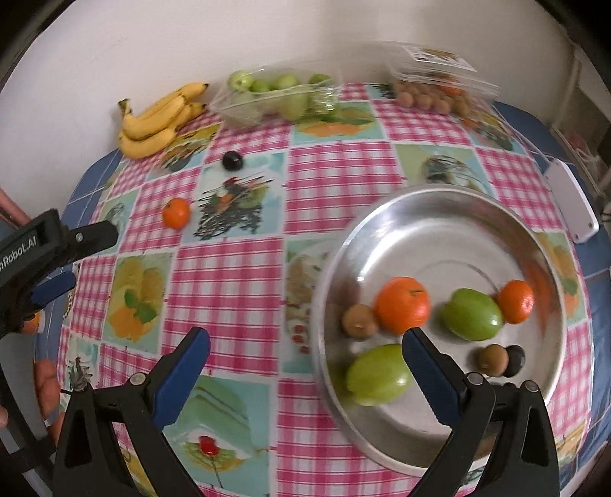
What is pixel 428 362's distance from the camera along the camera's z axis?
7.7 centimetres

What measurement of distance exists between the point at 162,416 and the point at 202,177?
0.948 ft

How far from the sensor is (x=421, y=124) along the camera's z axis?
0.252 metres

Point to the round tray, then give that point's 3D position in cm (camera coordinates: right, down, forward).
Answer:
(451, 214), at (13.6, -4.4, 18.3)

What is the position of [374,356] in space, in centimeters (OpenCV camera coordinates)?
(4.5, 6.0, 13.6)

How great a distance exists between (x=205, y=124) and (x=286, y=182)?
0.838ft

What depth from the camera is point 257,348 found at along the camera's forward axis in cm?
18.1

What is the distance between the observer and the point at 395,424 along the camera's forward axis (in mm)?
134

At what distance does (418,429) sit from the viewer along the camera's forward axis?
0.129 metres

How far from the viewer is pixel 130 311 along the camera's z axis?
8.52 inches

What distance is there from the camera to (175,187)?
28.1 centimetres

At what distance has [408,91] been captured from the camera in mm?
268

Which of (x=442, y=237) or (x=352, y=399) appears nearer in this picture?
(x=352, y=399)

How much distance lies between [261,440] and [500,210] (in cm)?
29.0

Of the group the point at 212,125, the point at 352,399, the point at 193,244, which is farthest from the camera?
the point at 212,125

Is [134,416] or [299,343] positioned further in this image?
[299,343]

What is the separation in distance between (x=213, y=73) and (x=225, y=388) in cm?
49.7

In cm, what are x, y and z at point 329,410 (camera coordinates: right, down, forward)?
(1.6, 9.3, 12.5)
